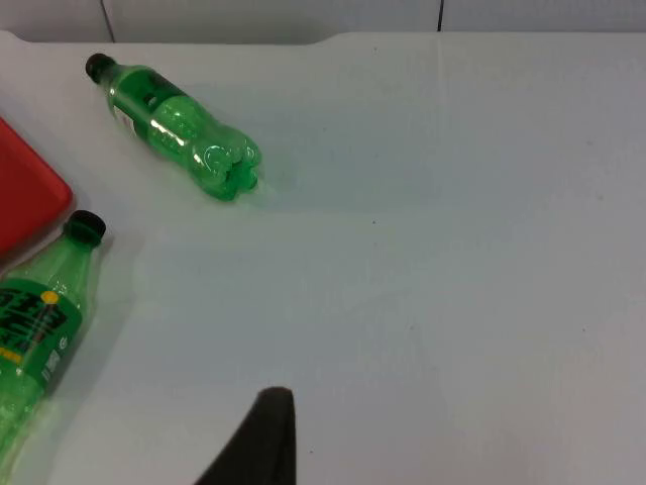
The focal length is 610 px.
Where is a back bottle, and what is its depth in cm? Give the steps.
Position in the image: (173, 125)
Edges: (154, 149), (190, 97)
Size in pixels = sqrt((190 - 154)**2 + (149 - 97)**2) = 63 px
Real size ~ 5.8 cm
Depth = focal length * real size / size in pixels = 610 * 5.8 / 63 = 56.2 cm
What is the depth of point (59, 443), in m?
0.412
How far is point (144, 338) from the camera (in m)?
0.463
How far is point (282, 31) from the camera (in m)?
0.745
